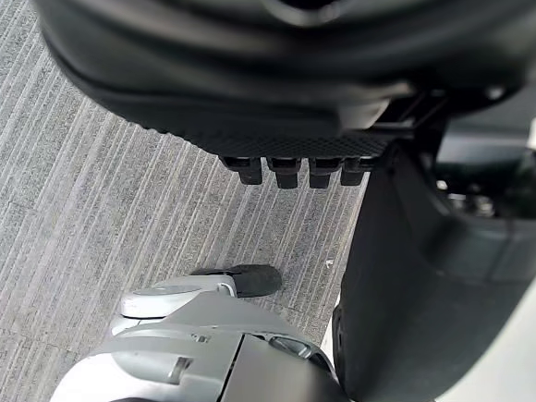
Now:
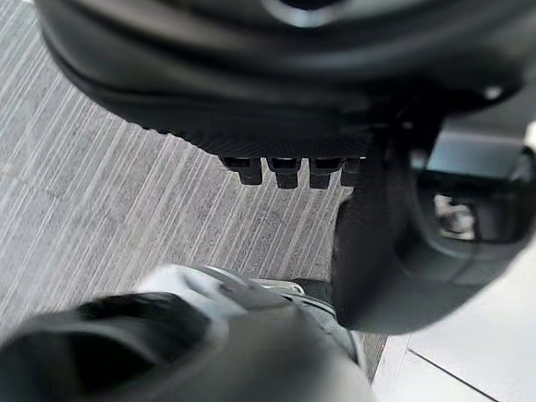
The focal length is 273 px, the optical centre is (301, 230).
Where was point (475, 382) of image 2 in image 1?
hidden
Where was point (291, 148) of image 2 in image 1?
on the gripper
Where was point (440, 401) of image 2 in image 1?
hidden
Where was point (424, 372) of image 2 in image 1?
hidden
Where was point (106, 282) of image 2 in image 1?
[17, 277]
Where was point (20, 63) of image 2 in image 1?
out of view
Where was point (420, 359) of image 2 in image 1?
hidden
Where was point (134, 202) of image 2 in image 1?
[44, 184]
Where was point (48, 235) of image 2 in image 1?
out of view
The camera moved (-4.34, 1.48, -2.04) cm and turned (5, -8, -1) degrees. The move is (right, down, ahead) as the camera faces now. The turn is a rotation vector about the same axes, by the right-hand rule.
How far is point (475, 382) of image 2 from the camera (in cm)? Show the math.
Same point in image 1: hidden, so can't triangulate
Depth by eye: about 32.9 cm
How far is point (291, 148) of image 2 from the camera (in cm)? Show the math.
Same point in image 1: it moves with the camera, so can't triangulate
Depth by eye: about 7.2 cm
